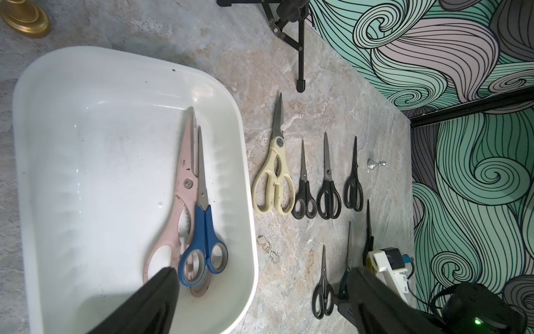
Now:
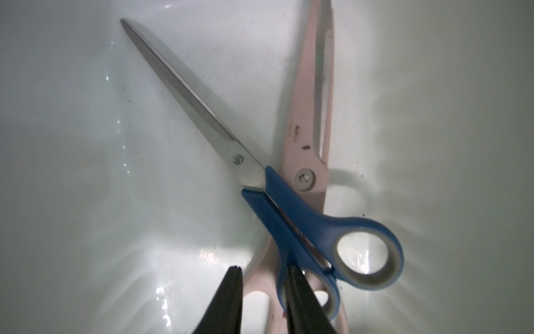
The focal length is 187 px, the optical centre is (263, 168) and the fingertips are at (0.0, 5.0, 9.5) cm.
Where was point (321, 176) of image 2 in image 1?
[195, 182]
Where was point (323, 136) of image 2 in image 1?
[195, 165]
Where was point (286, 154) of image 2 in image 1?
[179, 172]
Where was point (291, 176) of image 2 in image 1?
[182, 182]
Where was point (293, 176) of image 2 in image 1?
[182, 182]
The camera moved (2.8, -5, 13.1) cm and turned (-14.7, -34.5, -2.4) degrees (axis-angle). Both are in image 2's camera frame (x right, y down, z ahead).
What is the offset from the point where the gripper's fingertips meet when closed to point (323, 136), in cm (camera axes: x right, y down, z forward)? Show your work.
Match in image 1: (195, 165)
Lens distortion: small, but non-square pixels can throw off triangulation
Estimated depth ≈ 9.4 cm
Right of the camera = (x − centre x) × depth / focal length = (323 − 263) × 9.4 / 187 = 3.0 cm
Down from the camera = (y − centre y) × depth / focal length = (136 − 168) × 9.4 / 187 = -1.6 cm
Offset = (right, down, depth) − fingertips = (3.0, -1.6, 9.4) − (0.0, 5.0, 9.5) = (3.0, -6.6, -0.1) cm
Between the fingers? no
